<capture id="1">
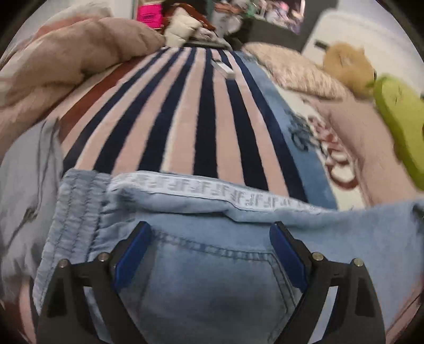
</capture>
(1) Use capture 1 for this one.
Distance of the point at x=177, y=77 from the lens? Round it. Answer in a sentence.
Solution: I'd say 37 centimeters.
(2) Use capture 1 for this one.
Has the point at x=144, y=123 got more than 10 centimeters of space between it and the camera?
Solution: yes
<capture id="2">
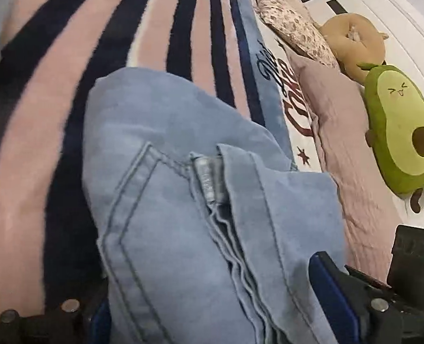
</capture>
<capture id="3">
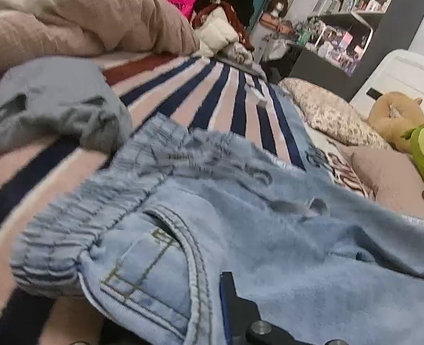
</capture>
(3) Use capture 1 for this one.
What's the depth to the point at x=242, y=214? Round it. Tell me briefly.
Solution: Around 15 centimeters.
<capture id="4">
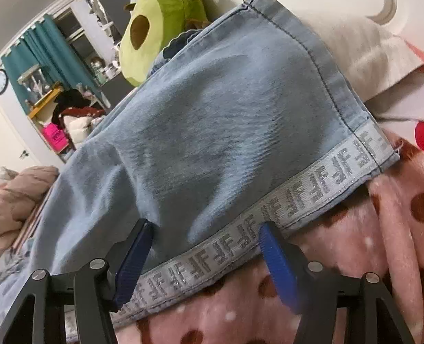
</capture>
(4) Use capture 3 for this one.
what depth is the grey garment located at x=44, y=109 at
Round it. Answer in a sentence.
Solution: It's 23 centimeters away.
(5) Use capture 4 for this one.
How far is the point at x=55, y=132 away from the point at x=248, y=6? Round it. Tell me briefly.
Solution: About 298 centimeters.
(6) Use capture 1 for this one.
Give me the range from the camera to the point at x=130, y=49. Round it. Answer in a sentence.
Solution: Its depth is about 40 centimeters.
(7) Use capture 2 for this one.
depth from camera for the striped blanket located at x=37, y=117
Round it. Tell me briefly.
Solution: About 12 centimeters from the camera.
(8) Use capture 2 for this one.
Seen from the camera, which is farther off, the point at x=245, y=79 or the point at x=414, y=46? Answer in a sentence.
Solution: The point at x=414, y=46 lies farther out.
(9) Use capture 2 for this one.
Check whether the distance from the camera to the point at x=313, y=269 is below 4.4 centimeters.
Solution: no
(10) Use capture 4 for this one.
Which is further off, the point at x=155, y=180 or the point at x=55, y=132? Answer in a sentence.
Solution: The point at x=55, y=132 is farther.
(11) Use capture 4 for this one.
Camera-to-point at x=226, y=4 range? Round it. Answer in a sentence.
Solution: The depth is 28 centimeters.
